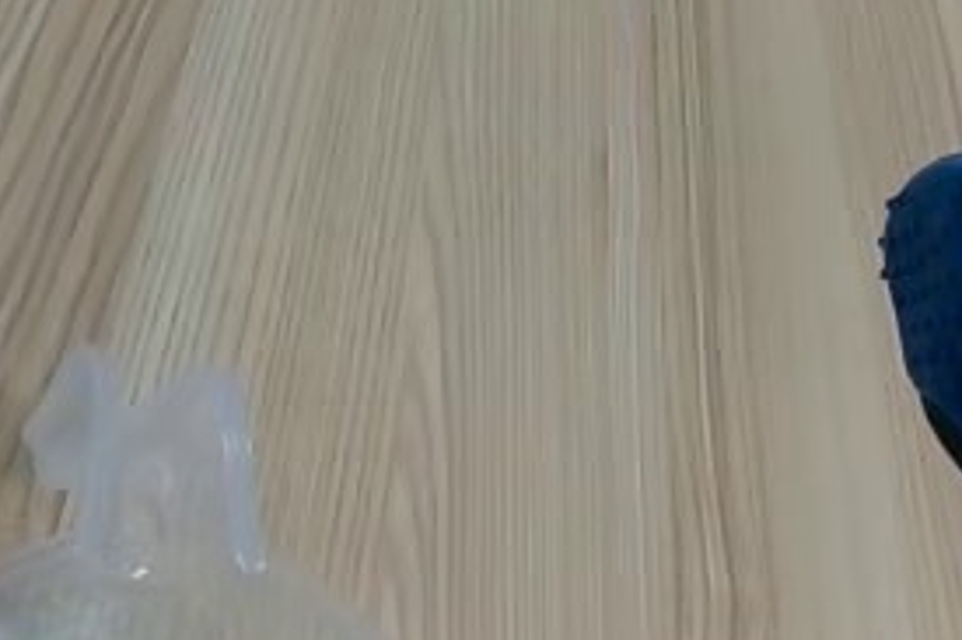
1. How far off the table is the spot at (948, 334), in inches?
8.7 inches.
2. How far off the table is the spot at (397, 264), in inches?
0.0 inches.
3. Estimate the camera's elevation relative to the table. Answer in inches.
11.0 inches.
